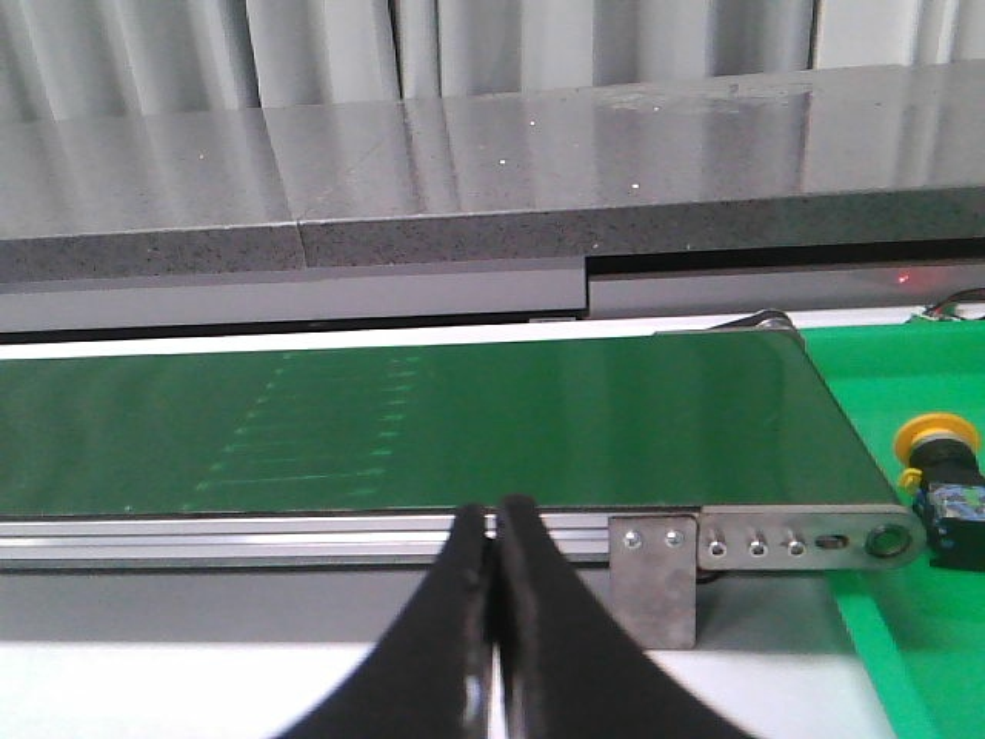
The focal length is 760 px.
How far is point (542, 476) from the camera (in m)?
0.32
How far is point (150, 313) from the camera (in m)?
0.65
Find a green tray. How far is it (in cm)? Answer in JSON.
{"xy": [924, 631], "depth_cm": 31.4}
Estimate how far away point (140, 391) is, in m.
0.41
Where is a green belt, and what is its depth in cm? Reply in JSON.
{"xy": [464, 417], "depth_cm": 36.5}
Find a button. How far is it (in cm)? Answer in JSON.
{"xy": [939, 464], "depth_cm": 36.5}
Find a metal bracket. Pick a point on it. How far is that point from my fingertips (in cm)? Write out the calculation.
Where the fingertips would meet: at (507, 559), depth ≈ 11.7 cm
Metal bracket: at (654, 578), depth ≈ 30.3 cm
Forward = object depth − fingertip depth = 30.3 − 11.7 = 18.6 cm
Right of the fingertips ≈ 6.4 cm
Down from the fingertips ≈ 5.8 cm
Distance = √(forward² + right² + down²) = √(18.6² + 6.4² + 5.8²) = 20.5 cm
